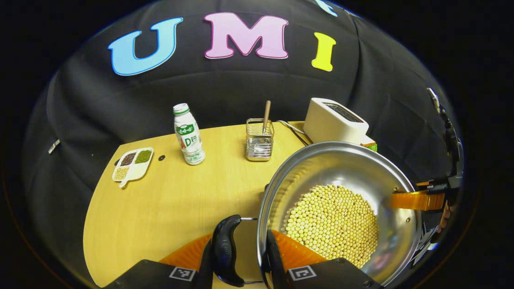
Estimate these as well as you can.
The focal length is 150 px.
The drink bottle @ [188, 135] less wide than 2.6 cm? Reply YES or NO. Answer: NO.
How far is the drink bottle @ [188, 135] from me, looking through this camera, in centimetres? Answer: 36.2 cm.
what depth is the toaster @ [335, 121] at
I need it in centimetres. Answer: 33.5 cm.
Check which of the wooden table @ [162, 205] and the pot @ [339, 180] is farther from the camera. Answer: The wooden table.
